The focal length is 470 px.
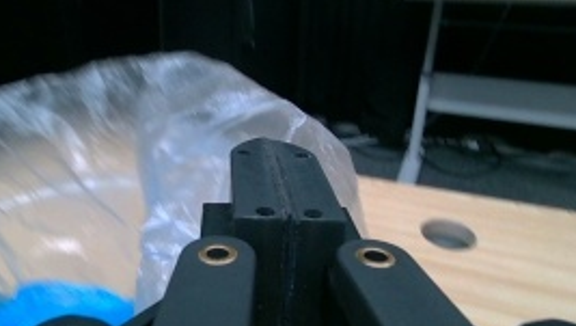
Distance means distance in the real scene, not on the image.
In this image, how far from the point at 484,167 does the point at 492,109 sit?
0.946ft

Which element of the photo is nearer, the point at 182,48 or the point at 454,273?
the point at 454,273

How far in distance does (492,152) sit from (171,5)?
143.2cm

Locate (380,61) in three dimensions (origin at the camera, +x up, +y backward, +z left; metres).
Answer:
(0.424, -2.001, -0.378)

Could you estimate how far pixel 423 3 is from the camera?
183.1 centimetres

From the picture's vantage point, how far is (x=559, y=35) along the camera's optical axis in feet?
5.904

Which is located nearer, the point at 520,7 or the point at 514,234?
the point at 514,234

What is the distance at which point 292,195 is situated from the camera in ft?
0.291

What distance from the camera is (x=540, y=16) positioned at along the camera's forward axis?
1.792 meters

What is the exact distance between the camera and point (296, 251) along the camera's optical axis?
0.262ft

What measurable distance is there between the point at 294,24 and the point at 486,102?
845 mm

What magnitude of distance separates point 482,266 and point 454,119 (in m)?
1.806

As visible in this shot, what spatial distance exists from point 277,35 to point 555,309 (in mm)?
1659

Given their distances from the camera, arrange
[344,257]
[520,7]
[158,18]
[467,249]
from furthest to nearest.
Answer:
[520,7] > [158,18] > [467,249] > [344,257]

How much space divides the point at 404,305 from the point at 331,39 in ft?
7.015

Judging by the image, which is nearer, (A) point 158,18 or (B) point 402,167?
(A) point 158,18

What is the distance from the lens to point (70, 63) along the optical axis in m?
1.421

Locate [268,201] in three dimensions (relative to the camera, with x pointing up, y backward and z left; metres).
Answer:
(-0.007, -0.085, 0.004)

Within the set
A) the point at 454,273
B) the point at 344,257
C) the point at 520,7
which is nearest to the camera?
the point at 344,257

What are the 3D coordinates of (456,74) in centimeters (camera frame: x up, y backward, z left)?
(33.5, -184.5, -62.5)

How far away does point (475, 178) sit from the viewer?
6.103 ft

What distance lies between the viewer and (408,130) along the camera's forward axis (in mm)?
2029

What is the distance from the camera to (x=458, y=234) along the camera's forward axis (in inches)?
18.76
